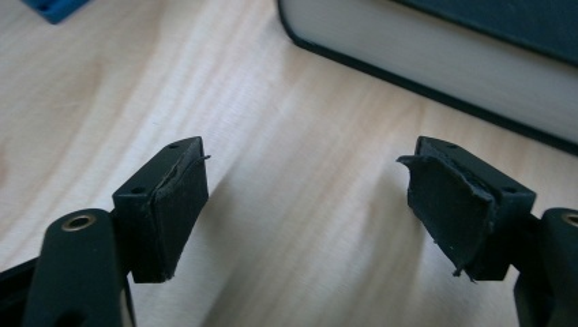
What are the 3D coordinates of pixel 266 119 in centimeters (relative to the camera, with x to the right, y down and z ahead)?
(-0.9, -1.8, 11.7)

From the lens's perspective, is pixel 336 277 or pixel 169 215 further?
pixel 336 277

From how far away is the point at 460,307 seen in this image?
92 millimetres

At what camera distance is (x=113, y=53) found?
130mm

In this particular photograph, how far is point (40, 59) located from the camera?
0.129m

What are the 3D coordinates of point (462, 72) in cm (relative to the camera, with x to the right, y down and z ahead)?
(6.1, -3.2, 10.4)

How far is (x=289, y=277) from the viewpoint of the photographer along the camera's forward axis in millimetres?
96

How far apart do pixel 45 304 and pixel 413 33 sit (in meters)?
0.117

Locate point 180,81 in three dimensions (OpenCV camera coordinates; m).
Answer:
(-0.046, -0.035, 0.124)

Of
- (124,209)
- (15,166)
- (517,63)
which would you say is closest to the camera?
(124,209)

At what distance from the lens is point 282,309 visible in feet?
0.304

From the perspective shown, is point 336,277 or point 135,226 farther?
point 336,277

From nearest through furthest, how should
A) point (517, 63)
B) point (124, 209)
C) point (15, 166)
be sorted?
point (124, 209), point (517, 63), point (15, 166)

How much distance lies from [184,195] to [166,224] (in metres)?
0.012

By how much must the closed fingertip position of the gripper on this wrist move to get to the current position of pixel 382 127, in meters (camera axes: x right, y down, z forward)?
(0.027, -0.022, 0.002)

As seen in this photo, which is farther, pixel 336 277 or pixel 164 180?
pixel 336 277

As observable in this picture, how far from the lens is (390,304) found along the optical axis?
93mm

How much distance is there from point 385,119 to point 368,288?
63mm

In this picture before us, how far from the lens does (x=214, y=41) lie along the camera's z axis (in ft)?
0.433

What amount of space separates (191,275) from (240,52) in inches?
3.64

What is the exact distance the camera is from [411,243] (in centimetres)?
10.0

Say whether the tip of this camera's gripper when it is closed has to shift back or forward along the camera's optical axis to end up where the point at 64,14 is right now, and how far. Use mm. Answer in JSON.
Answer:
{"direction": "forward", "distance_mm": 23}

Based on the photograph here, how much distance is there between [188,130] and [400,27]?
0.085 m

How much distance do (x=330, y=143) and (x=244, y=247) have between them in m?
0.049

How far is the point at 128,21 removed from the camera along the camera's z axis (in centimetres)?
13.7

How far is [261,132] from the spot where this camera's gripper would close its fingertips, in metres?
0.028

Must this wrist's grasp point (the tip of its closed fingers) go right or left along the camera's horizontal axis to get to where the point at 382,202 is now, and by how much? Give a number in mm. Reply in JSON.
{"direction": "right", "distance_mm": 24}
